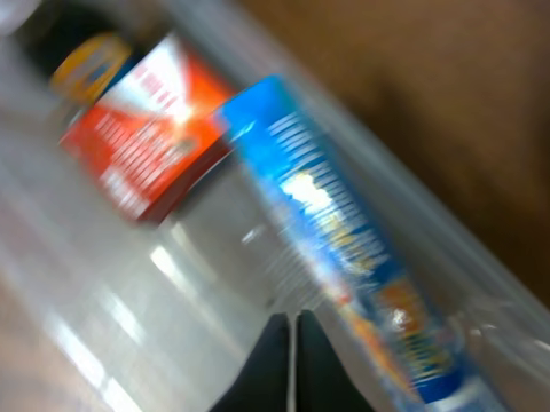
Input: What depth does the camera see the spot at pixel (111, 362) at (centimetres)?
Output: The picture puts the spot at pixel (111, 362) at a depth of 24.0 cm.
Input: Tell me how far into the scene the spot at pixel (59, 246) sits, measured from the camera. (Unit: centimetres)
Output: The spot at pixel (59, 246) appears at a camera distance of 24.8 cm.
Input: Which lies at a shorter distance from the camera: the spot at pixel (520, 274) or the spot at pixel (285, 353)?
Output: Looking at the spot at pixel (520, 274) and the spot at pixel (285, 353), the camera sits closer to the spot at pixel (285, 353).
Input: How far is the spot at pixel (520, 274) away from the spot at pixel (513, 341) (centimetres)?
Output: From the spot at pixel (520, 274) to the spot at pixel (513, 341) it is 4.0 cm.
Input: From this vantage point, how far off is the spot at pixel (513, 341) (centimetres)?
Output: From the lens, the spot at pixel (513, 341) is about 21.4 cm away.
